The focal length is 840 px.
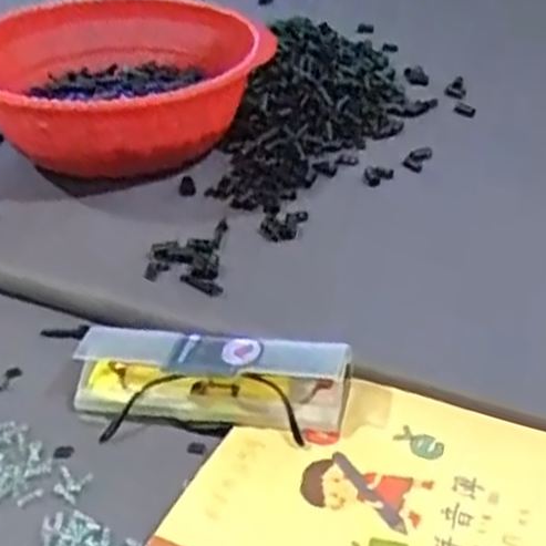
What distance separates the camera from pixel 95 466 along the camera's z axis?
1.534 ft

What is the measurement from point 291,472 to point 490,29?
0.84m

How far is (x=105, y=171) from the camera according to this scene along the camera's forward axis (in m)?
0.65

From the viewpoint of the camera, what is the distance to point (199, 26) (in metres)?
0.75

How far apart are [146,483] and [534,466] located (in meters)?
0.20

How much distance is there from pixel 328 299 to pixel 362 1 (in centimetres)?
52.7

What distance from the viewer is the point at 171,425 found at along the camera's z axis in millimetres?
484

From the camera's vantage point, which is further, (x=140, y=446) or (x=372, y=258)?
(x=372, y=258)

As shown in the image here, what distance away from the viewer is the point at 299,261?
0.76 metres

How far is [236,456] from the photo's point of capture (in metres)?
0.45

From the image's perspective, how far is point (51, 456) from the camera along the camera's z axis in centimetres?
47.3

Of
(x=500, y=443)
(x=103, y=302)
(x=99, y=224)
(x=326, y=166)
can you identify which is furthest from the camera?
(x=326, y=166)

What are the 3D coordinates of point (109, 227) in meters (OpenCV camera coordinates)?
(-0.119, -0.033, 0.627)

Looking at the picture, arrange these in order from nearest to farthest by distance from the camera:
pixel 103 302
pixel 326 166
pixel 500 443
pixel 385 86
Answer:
pixel 500 443 < pixel 103 302 < pixel 326 166 < pixel 385 86

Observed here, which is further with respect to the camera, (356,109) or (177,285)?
(356,109)

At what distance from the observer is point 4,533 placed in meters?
0.43

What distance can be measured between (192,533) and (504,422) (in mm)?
176

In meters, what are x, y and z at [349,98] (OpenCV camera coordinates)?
(0.070, -0.160, 0.762)

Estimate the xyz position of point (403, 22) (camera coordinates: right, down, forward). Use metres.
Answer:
(0.182, -0.349, 1.155)

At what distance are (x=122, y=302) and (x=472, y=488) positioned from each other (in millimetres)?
257

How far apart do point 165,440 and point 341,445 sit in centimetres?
10.0

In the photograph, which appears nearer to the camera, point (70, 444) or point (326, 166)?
point (70, 444)

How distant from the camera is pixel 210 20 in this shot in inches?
29.28
